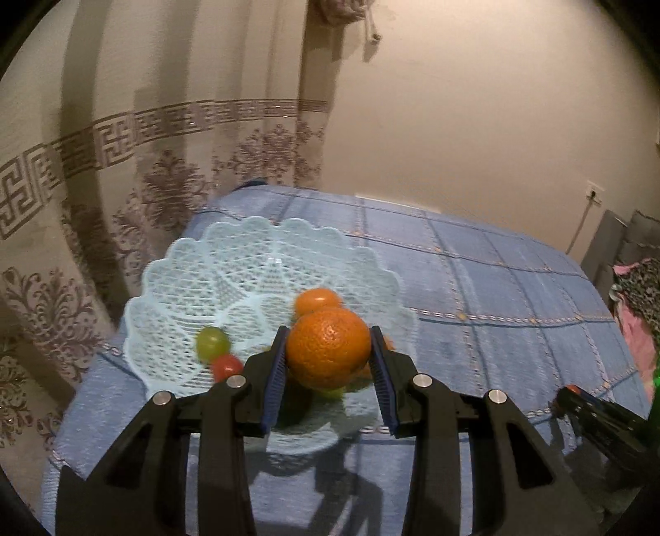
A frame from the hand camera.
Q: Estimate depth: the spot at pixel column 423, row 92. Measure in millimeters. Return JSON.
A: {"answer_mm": 802}
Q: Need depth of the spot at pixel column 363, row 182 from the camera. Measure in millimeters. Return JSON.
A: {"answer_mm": 1081}
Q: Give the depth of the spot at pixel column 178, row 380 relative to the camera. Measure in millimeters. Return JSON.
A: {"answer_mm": 142}
